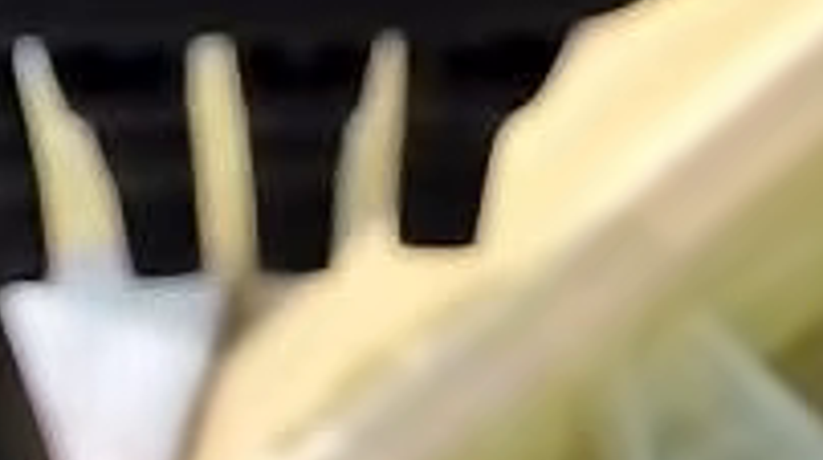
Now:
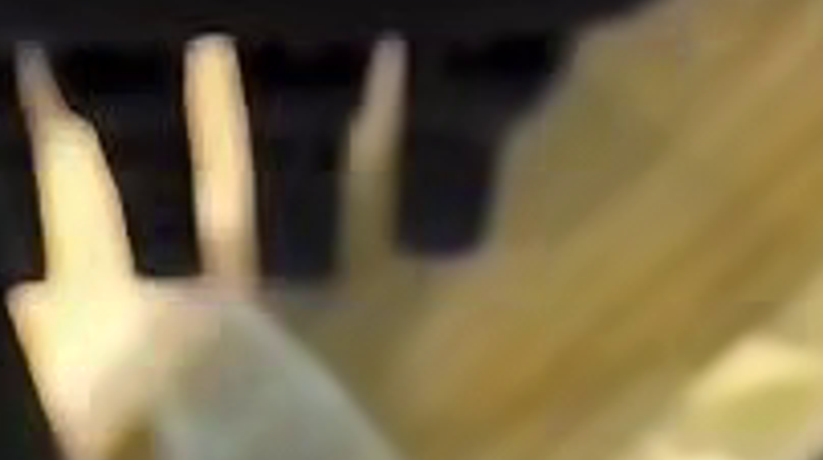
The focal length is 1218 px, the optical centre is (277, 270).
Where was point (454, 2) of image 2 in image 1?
on the gripper
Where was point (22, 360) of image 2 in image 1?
on the gripper
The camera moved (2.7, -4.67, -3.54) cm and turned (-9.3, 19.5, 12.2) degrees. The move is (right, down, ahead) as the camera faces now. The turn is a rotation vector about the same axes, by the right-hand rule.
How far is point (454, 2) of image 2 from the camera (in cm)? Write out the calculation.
In image 1: it moves with the camera, so can't triangulate
Depth ≈ 6.9 cm
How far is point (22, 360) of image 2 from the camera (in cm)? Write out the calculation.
In image 1: it moves with the camera, so can't triangulate
Depth ≈ 7.2 cm
